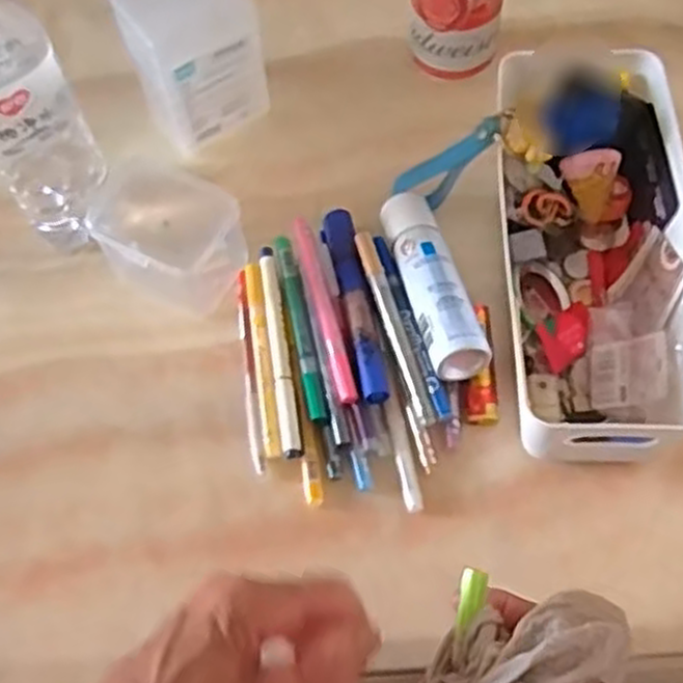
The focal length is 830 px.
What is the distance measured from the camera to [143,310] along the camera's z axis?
21.86 inches

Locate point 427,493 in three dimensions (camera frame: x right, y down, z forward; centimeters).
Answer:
(5.0, 9.0, 48.3)

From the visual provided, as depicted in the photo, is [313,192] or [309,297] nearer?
[309,297]

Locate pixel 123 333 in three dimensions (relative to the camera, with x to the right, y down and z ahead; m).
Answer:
(-0.143, -0.004, 0.547)

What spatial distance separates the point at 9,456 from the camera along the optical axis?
19.59 inches

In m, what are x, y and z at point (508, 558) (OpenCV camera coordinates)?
(0.095, 0.125, 0.467)

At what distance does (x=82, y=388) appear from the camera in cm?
52.4

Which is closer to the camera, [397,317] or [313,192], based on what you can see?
[397,317]

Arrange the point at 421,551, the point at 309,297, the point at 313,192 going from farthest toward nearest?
the point at 313,192, the point at 309,297, the point at 421,551

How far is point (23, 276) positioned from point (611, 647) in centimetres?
43.9

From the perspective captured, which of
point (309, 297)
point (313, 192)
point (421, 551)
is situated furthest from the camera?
point (313, 192)

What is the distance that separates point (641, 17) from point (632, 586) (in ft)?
1.496

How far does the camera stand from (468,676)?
0.319 metres

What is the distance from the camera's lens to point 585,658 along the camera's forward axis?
1.021ft

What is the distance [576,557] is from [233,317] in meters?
0.258

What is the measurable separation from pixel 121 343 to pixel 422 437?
205mm

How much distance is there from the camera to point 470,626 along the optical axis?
0.333 m

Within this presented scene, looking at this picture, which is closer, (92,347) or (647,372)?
(647,372)

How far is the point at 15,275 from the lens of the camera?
57.2 centimetres

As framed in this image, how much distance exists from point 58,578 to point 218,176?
0.295 meters

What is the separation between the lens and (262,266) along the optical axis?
54.0 centimetres

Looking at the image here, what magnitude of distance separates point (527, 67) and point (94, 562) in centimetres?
39.6

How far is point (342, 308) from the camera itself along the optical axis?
20.36 inches
